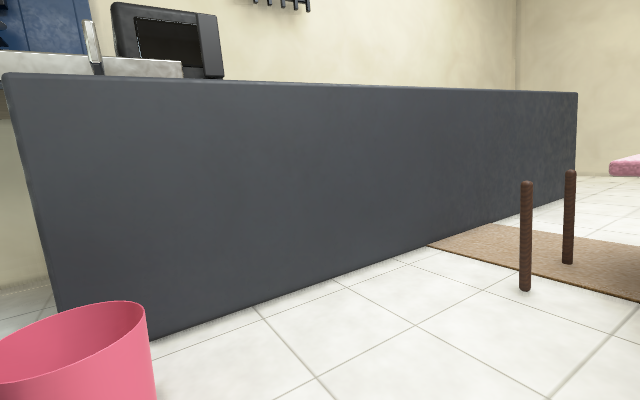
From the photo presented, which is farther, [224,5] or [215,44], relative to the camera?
[224,5]

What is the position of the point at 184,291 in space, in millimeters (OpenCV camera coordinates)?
(-452, 306, 1042)

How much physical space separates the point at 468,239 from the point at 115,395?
1634 millimetres

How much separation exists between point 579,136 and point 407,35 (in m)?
2.31

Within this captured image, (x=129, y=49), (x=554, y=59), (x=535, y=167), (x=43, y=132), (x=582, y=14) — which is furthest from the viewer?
(x=554, y=59)

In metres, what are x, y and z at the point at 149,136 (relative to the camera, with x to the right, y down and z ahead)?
(-0.518, -0.193, 0.948)

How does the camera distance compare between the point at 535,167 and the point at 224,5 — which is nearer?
the point at 224,5

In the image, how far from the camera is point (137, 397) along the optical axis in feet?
2.11

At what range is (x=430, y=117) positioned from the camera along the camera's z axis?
159.2 centimetres

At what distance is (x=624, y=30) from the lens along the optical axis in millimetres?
3057

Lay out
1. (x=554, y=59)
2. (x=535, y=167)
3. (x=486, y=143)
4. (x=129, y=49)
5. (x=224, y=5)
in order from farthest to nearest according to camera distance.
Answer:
(x=554, y=59), (x=535, y=167), (x=224, y=5), (x=486, y=143), (x=129, y=49)

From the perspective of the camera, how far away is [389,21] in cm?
280.1

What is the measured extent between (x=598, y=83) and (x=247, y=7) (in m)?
3.61

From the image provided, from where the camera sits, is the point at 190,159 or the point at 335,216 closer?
the point at 190,159

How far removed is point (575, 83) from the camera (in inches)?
135.65

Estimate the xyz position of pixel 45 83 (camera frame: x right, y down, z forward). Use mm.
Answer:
(-716, -304, 814)

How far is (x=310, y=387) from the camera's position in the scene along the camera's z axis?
75.9 centimetres

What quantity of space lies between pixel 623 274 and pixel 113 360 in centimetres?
161.3

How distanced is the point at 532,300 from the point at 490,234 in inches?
29.33

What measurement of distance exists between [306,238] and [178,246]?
0.48 meters

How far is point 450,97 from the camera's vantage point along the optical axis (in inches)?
65.31

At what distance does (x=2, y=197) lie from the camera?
5.208 ft

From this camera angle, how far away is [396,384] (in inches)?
29.28
